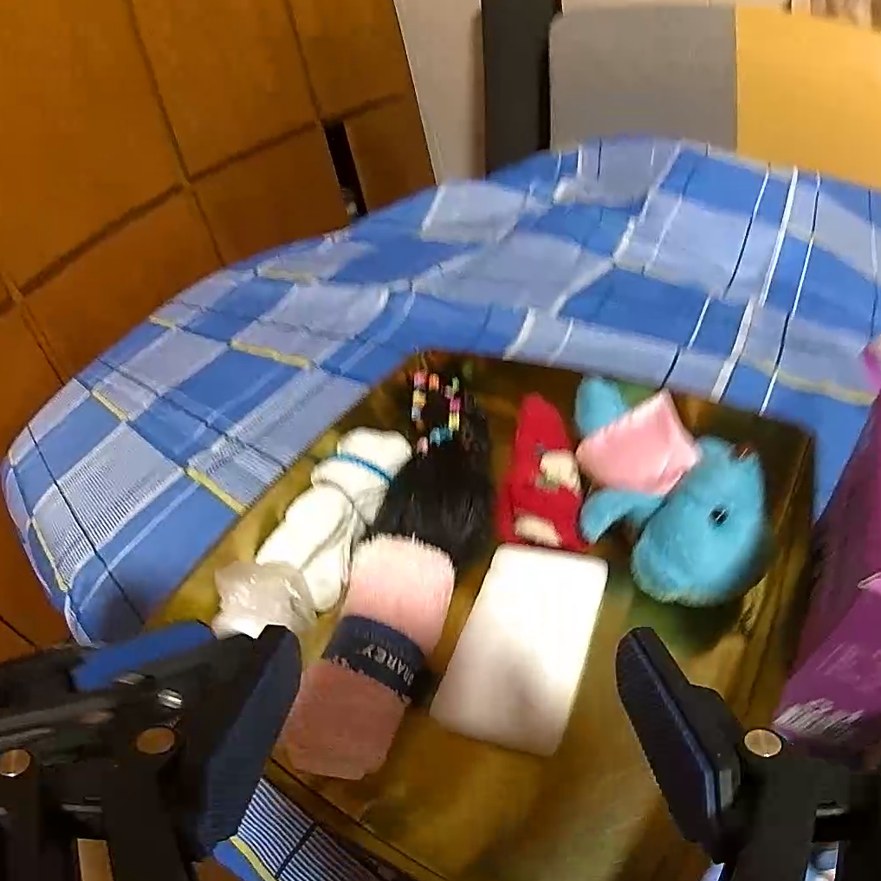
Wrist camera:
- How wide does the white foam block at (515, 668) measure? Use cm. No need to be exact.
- 6 cm
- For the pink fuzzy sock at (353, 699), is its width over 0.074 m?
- nope
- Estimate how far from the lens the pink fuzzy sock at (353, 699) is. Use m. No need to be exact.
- 0.21 m
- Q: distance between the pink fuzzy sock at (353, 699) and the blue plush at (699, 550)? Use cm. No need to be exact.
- 16 cm
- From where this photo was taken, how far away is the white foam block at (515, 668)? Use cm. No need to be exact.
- 22 cm
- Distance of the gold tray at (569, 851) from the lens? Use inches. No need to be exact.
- 7 in
